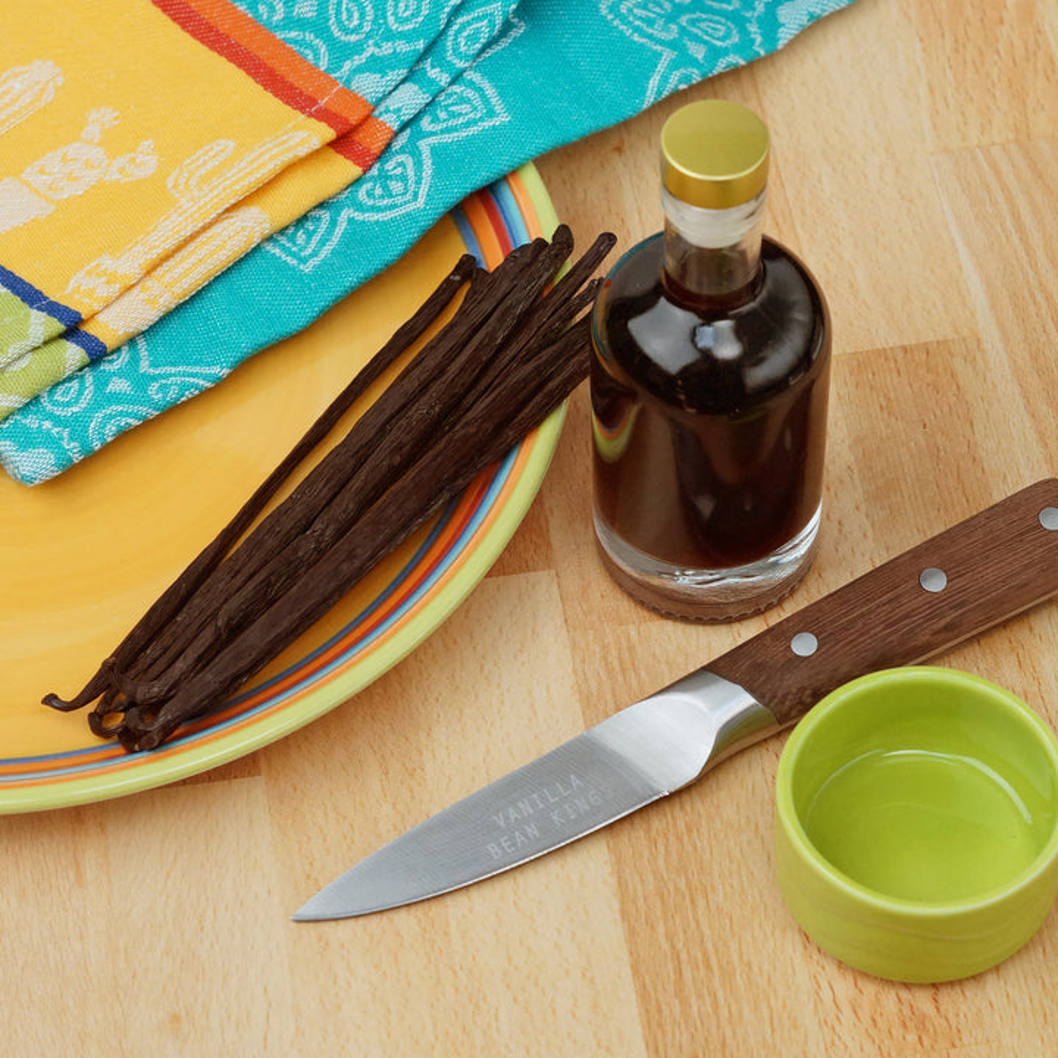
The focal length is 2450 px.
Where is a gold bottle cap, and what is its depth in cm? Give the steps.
Location: (714, 155)
Opposite edges: (661, 143), (767, 166)
Span in pixels = √((767 − 661)² + (166 − 143)²) = 108 px
True span ≈ 2.4 cm
Distance from the camera = focal length × true span ÷ span in pixels = 2450 × 2.4 ÷ 108 = 54.4 cm
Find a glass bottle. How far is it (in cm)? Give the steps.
Location: (710, 387)
Opposite edges: (706, 616), (714, 100)
Span in pixels = √((714 − 706)² + (616 − 100)²) = 516 px
True span ≈ 12.4 cm
Distance from the camera = focal length × true span ÷ span in pixels = 2450 × 12.4 ÷ 516 = 58.9 cm
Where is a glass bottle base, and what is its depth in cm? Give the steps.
Location: (707, 581)
Opposite edges: (613, 578), (807, 569)
Span in pixels = √((807 − 613)² + (578 − 569)²) = 194 px
True span ≈ 5.1 cm
Distance from the camera = focal length × true span ÷ span in pixels = 2450 × 5.1 ÷ 194 = 64.4 cm
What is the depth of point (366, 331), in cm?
69.8
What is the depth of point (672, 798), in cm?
62.0
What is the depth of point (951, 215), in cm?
72.9
